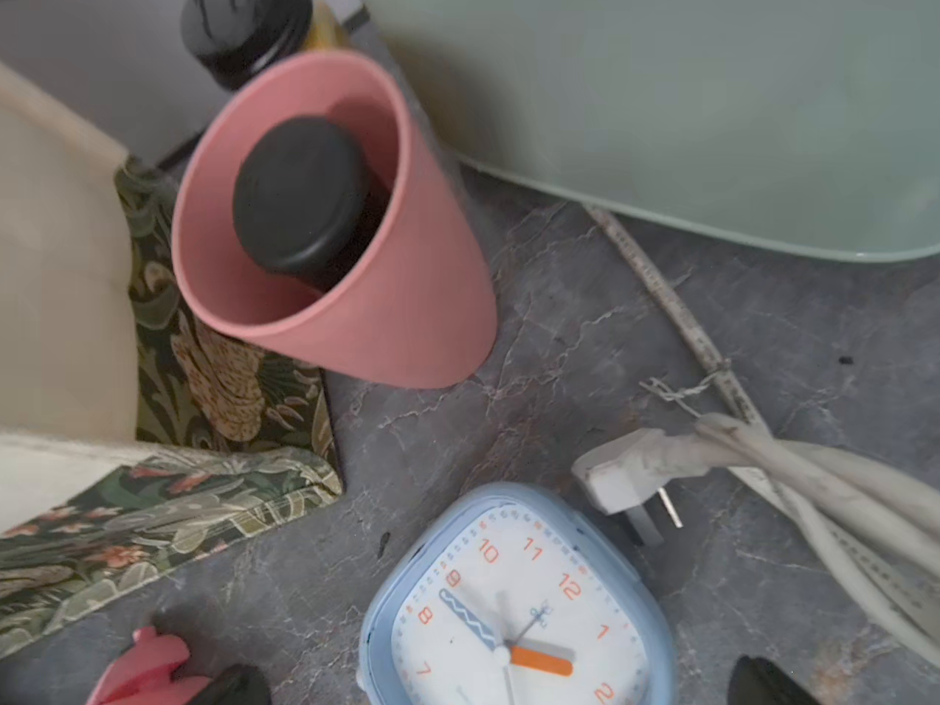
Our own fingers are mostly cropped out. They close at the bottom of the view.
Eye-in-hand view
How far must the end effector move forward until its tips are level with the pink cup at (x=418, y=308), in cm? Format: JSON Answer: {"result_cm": 7.9}
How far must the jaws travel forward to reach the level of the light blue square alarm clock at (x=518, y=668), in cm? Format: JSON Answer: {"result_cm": 4.9}
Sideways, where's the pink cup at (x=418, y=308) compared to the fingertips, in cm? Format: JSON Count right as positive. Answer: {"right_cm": -2.5}
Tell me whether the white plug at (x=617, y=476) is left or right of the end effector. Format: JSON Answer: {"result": "right"}
